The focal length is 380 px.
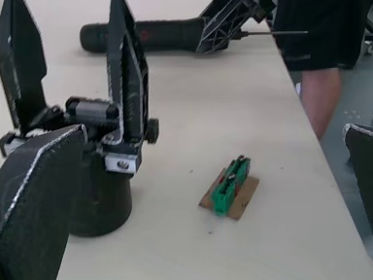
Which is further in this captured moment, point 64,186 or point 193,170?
point 193,170

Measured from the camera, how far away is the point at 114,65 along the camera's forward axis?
17.5 centimetres

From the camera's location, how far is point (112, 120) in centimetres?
21.5

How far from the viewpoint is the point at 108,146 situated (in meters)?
0.197

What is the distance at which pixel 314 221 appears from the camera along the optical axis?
0.244 m

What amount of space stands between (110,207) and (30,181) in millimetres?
157

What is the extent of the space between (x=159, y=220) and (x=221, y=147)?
8.7 cm

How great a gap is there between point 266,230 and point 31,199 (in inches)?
7.53

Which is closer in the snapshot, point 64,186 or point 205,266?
point 64,186

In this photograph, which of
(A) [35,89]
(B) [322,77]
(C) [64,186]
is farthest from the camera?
(B) [322,77]

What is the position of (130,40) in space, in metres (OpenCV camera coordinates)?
(-0.026, -0.046, 0.176)

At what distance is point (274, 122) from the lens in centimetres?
33.5

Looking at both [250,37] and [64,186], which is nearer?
[64,186]

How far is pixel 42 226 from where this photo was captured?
2.91 inches

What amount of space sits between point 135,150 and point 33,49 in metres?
0.073

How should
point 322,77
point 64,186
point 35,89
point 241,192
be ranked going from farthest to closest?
point 322,77
point 241,192
point 35,89
point 64,186

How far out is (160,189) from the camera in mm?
268

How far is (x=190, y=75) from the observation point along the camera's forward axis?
40.2 centimetres

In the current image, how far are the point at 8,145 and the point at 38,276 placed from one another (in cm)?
14.7

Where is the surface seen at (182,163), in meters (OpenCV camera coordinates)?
(-0.003, 0.017, 0.289)

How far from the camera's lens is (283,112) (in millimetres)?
346

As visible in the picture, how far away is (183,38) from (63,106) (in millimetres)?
158

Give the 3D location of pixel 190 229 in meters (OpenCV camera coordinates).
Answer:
(0.003, 0.054, 0.240)
